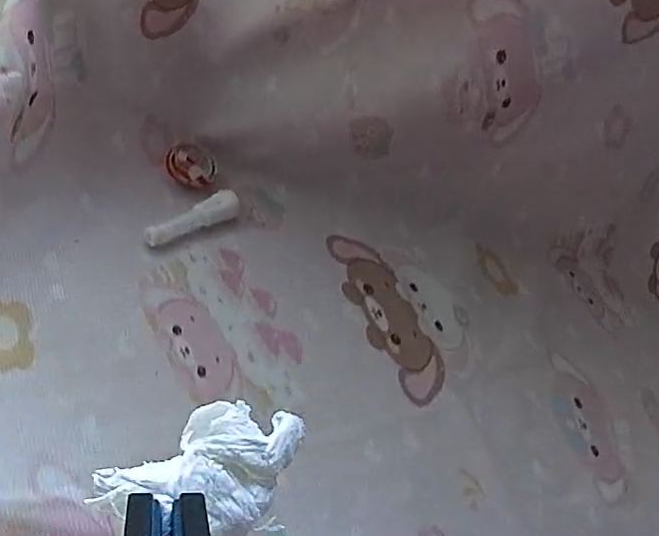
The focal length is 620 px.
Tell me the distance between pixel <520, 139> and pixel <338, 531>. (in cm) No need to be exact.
Close to 23 centimeters.

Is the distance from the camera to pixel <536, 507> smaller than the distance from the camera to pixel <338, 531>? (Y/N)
N.

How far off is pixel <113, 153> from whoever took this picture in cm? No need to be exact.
Depth: 29 centimeters.

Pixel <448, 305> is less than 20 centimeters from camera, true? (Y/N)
N.

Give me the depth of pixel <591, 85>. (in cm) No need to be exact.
Looks like 31 centimeters.

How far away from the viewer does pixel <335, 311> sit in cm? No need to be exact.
I'd estimate 29 centimeters.

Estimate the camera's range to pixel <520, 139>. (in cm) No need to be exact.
Roughly 33 centimeters.

